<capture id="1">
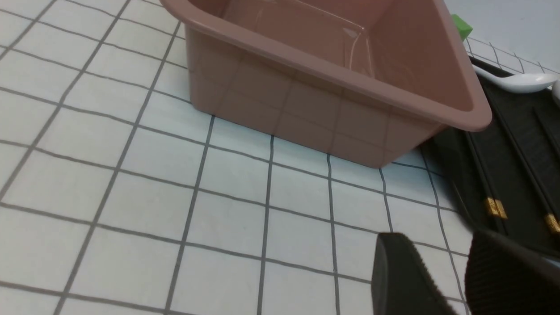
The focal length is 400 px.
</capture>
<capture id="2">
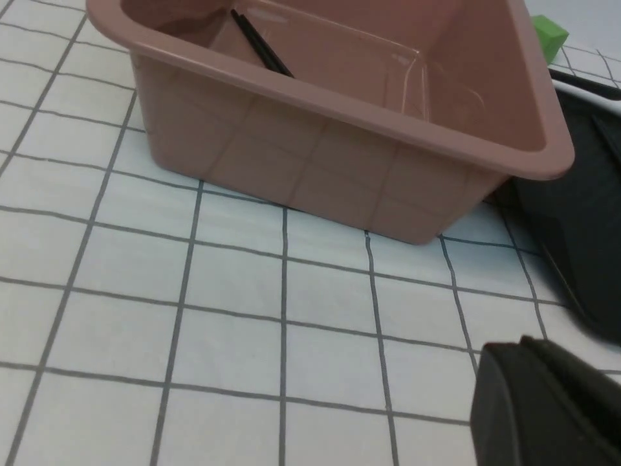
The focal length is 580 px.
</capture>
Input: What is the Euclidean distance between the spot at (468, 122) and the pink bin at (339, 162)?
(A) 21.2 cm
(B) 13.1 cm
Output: B
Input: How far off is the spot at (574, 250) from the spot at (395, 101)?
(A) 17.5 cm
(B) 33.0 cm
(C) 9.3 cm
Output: A
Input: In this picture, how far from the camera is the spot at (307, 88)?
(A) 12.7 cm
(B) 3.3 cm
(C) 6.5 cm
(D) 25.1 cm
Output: D
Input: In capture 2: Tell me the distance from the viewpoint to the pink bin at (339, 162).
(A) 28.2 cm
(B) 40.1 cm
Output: A
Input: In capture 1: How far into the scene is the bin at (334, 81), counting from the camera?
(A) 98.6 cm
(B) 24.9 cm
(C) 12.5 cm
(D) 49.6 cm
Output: B
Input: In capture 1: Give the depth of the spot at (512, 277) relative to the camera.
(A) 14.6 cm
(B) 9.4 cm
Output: B
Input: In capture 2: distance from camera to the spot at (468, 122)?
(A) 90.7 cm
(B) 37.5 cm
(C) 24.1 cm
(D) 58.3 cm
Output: B
